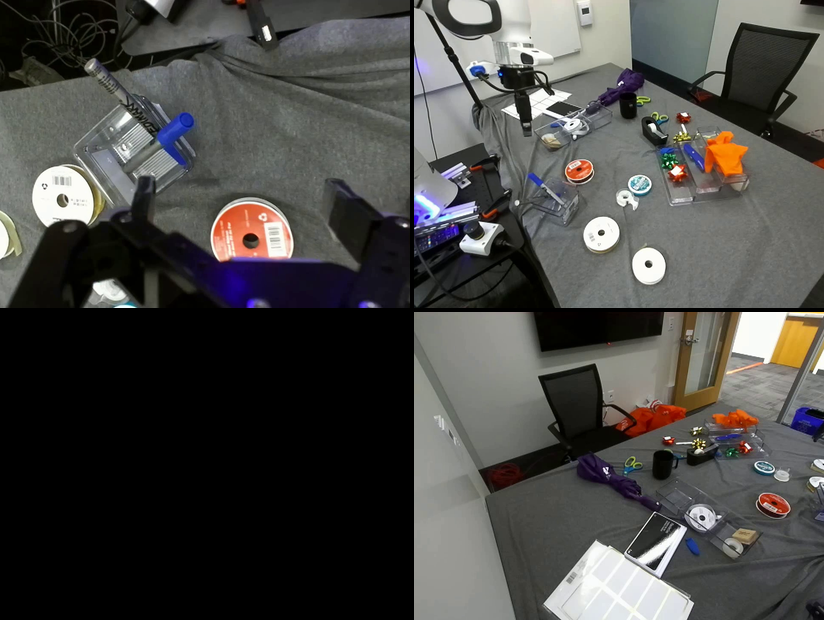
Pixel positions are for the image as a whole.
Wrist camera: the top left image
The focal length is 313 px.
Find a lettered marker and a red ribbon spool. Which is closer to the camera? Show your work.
Lettered marker: pixel (123, 96), depth ≈ 30.9 cm
Red ribbon spool: pixel (252, 227), depth ≈ 38.9 cm
Compare the depths: 30.9 < 38.9
Answer: lettered marker
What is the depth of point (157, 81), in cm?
41.4
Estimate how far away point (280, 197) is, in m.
0.40
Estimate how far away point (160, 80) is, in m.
0.41
